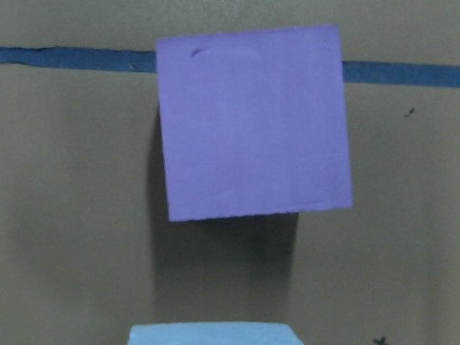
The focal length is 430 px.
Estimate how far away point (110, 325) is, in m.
0.20
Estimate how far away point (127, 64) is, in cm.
20.0
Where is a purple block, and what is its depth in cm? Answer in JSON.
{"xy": [252, 101], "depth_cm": 14.0}
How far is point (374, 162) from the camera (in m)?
0.20
